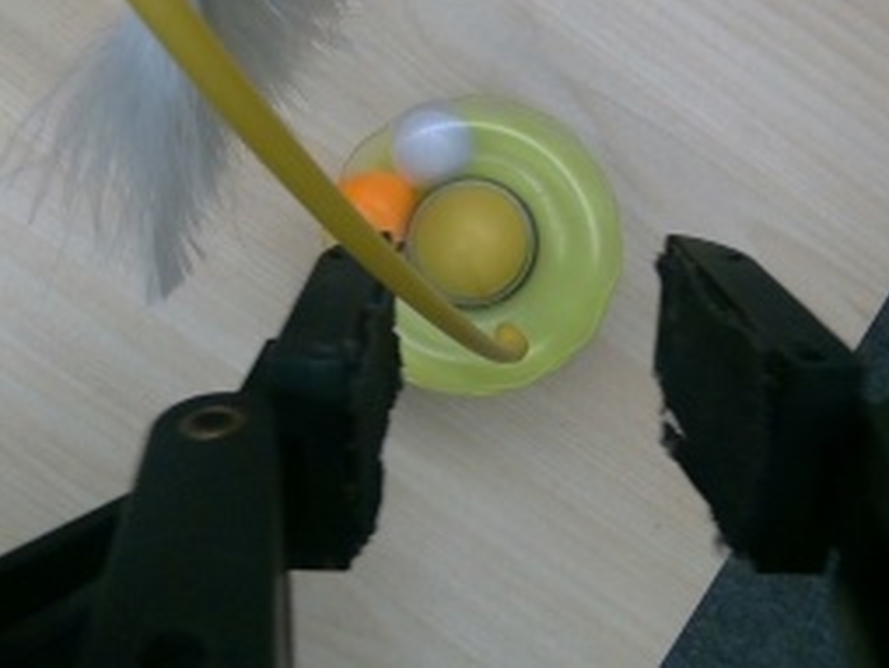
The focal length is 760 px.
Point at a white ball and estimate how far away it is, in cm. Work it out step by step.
Position in the image: (428, 152)
Edge pixels: (402, 174), (461, 115)
Span in the image = √((461 - 402)² + (174 - 115)²) = 83 px
Actual span ≈ 2.4 cm
Distance from the camera = focal length × actual span / span in the image = 760 × 2.4 / 83 = 22.0 cm
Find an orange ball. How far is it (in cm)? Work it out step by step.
Position in the image: (376, 190)
Edge pixels: (362, 177), (407, 221)
Span in the image = √((407 - 362)² + (221 - 177)²) = 63 px
Actual span ≈ 1.8 cm
Distance from the camera = focal length × actual span / span in the image = 760 × 1.8 / 63 = 21.7 cm
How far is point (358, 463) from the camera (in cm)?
7.9
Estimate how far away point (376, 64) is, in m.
0.270
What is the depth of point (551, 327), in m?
0.213
